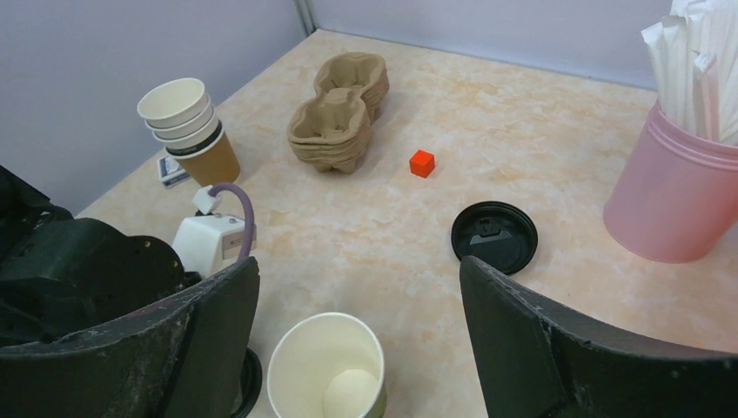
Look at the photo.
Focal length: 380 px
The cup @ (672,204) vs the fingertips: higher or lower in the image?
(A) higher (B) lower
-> (A)
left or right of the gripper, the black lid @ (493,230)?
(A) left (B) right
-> (B)
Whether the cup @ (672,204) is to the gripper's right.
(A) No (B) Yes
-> (B)
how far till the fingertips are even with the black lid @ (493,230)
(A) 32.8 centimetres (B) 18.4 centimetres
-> (B)
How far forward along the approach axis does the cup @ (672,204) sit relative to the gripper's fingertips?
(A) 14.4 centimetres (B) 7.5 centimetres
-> (A)
